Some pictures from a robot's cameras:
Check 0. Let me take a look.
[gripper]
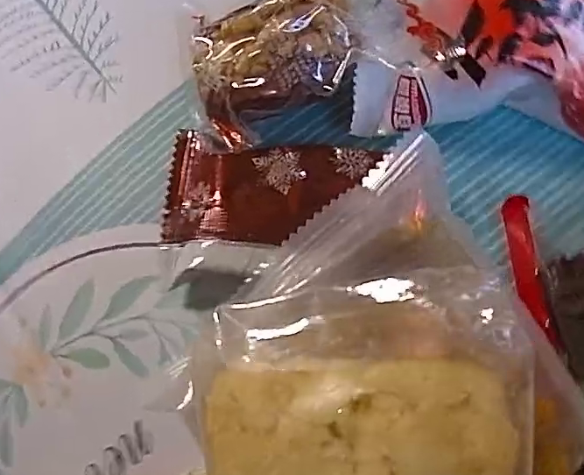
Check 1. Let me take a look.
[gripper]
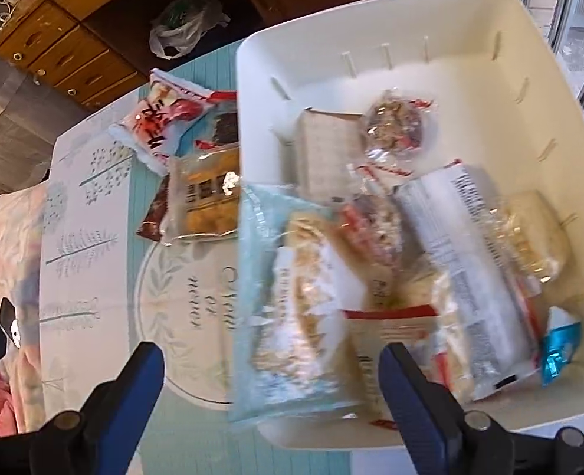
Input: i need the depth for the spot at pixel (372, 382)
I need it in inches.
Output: Approx. 8.4 inches
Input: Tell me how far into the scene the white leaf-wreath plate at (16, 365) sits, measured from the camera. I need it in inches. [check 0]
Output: Approx. 7.0 inches
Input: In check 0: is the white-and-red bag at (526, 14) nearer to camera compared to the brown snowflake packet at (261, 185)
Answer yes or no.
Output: Yes
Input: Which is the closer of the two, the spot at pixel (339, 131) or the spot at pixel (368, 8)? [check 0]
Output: The spot at pixel (368, 8)
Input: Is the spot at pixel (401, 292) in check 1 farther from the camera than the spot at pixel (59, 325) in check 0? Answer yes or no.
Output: Yes
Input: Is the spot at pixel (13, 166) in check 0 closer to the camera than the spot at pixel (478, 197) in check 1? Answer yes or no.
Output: Yes
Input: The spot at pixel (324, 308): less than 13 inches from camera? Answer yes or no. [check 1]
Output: Yes
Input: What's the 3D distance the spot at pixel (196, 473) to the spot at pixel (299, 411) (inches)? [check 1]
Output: Approx. 7.3 inches
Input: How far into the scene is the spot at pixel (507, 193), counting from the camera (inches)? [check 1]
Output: Approx. 10.3 inches
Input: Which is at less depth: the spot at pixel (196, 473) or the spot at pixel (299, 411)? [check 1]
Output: The spot at pixel (299, 411)
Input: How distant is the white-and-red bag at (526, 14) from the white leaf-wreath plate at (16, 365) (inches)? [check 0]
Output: Approx. 8.1 inches
